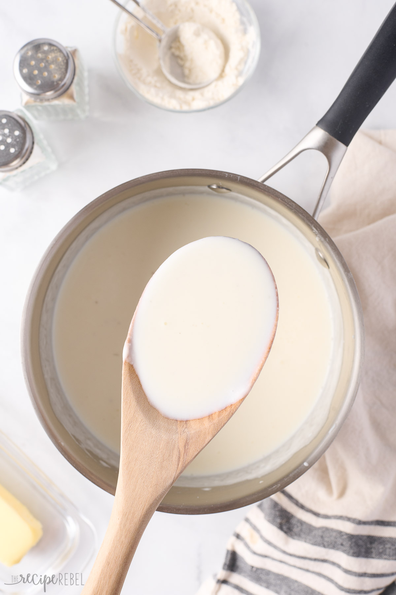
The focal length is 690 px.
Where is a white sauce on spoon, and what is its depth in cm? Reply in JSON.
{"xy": [204, 327], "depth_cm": 38.5}
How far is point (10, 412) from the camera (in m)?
0.498
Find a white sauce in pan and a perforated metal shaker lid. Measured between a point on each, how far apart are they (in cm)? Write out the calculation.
White sauce in pan: at (120, 294), depth ≈ 46.0 cm
Perforated metal shaker lid: at (44, 69), depth ≈ 46.1 cm
Offset across the image ≈ 15.9 cm
Depth offset = 46.1 - 46.0 = 0.1 cm
Total distance = sqrt(offset across the image^2 + depth offset^2) = sqrt(15.9^2 + 0.1^2) = 15.9 cm
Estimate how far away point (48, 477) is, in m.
0.503
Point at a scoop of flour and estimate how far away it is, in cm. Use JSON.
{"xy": [198, 53], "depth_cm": 48.2}
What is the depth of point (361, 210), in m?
0.475
